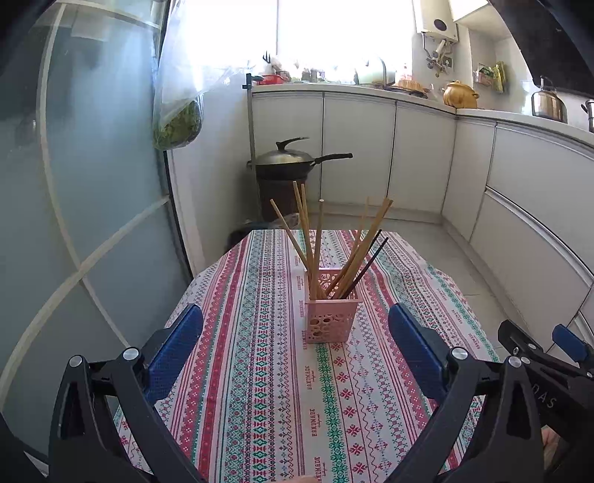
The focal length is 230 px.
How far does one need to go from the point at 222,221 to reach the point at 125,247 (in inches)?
26.52

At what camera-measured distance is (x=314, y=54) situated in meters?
1.369

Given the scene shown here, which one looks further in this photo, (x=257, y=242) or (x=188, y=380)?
(x=257, y=242)

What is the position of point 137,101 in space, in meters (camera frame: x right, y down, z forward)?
(-0.279, -0.246, 0.269)

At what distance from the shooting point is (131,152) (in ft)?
0.956

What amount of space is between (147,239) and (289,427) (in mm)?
389

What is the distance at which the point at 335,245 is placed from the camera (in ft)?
1.961

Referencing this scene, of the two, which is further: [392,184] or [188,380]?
[392,184]

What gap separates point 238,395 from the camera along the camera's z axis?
25.9 cm

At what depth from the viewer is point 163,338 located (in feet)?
0.252

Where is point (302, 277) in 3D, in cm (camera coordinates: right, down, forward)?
(1.3, 7.5, 49.2)

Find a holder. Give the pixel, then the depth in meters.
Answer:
(330, 316), 0.313 meters

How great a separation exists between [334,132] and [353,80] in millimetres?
749

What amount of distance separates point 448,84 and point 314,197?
1.151m

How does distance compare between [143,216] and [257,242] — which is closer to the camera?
[143,216]

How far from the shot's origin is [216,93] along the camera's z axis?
70.9cm

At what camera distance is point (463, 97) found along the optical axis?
83.5 centimetres

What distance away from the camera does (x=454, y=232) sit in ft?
3.737
